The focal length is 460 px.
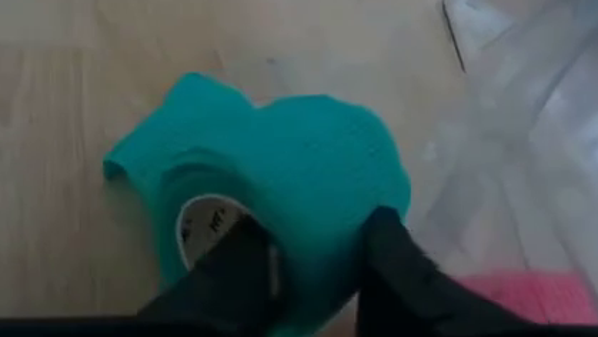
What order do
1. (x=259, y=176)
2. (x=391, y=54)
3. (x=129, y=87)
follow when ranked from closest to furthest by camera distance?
(x=259, y=176)
(x=129, y=87)
(x=391, y=54)

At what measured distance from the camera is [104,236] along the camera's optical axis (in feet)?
0.397

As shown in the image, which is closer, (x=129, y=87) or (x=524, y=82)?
(x=129, y=87)

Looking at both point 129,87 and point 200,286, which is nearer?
point 200,286

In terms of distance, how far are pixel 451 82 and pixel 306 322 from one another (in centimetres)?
18.6

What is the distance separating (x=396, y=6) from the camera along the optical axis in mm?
256

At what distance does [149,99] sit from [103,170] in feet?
0.101

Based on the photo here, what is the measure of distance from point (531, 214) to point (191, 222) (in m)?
0.182

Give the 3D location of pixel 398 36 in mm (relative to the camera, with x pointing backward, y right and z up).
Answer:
(-243, 51, 69)

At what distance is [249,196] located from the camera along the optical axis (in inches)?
3.72

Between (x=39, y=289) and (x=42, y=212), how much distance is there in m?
0.020

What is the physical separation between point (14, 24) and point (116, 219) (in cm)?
7.0

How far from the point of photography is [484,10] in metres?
0.310

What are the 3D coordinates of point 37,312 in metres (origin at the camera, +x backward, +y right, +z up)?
(-0.105, -0.062, -0.034)

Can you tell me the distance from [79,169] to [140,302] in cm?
4.1

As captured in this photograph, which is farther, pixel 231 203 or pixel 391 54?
pixel 391 54

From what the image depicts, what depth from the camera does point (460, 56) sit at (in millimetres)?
265

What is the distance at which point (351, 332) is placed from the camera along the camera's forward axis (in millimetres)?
149

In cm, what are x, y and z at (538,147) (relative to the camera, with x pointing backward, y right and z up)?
(-26.3, 12.9, 1.2)

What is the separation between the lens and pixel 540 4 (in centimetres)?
36.4

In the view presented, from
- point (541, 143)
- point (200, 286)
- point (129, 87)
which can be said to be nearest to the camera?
point (200, 286)

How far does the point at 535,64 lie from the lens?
309 millimetres

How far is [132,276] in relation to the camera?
12.0 centimetres
